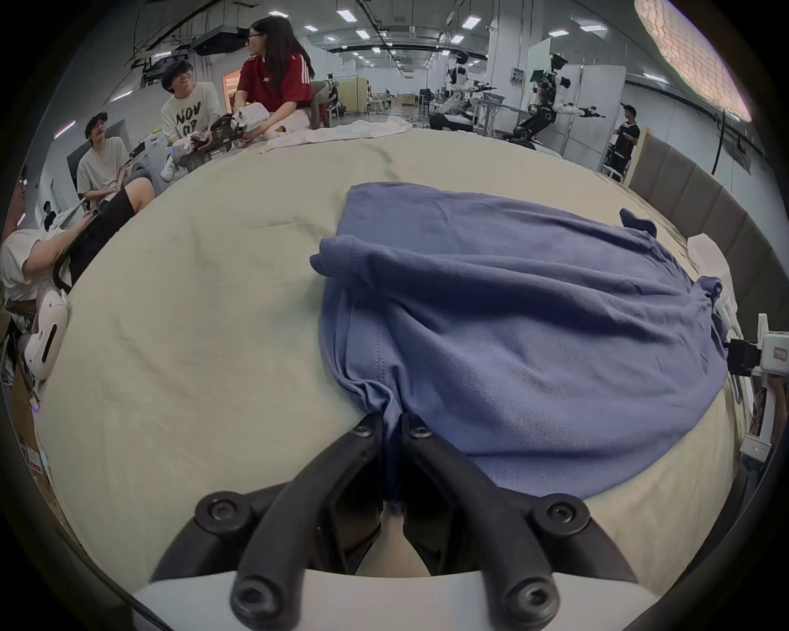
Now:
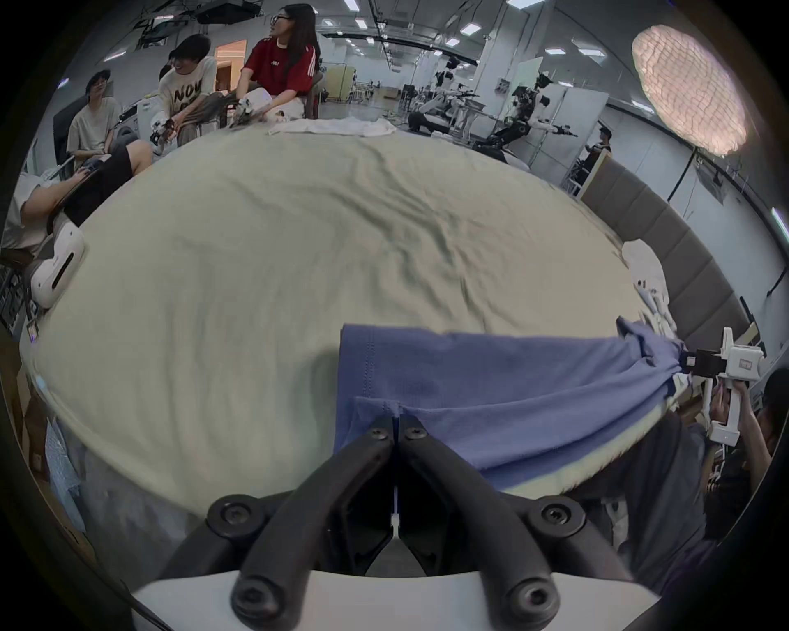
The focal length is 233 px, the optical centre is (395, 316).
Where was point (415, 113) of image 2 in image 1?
[435, 115]
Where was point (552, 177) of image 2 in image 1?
[588, 164]
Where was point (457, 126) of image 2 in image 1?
[480, 124]
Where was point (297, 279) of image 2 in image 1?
[209, 430]
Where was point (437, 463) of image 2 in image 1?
on the gripper
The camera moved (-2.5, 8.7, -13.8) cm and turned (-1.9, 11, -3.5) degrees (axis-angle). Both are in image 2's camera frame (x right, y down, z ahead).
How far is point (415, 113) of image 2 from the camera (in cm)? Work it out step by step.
Same point in image 1: (435, 115)
Lens distortion: too large to triangulate
Estimated depth ≈ 285.2 cm
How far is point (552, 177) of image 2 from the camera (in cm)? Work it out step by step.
Same point in image 1: (588, 164)
Lens distortion: too large to triangulate
Estimated depth ≈ 221.5 cm
